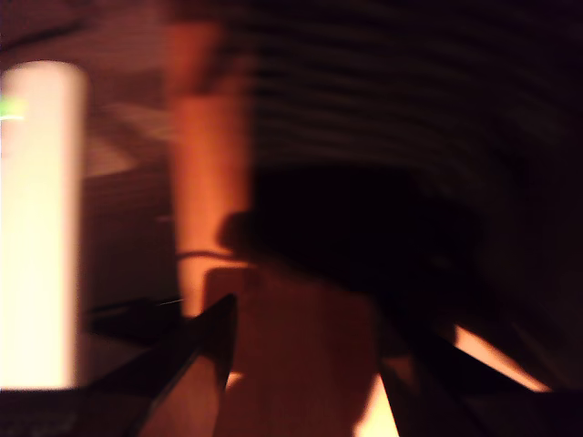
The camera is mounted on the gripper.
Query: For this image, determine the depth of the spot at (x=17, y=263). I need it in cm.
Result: about 28.0 cm
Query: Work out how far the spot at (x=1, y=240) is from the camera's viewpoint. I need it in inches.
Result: about 11.2 in
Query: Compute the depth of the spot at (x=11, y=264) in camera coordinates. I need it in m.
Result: about 0.280 m
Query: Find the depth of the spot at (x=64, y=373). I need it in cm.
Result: about 26.2 cm
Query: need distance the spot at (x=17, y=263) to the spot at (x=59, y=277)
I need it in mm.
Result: about 30 mm
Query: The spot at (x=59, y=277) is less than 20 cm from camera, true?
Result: no
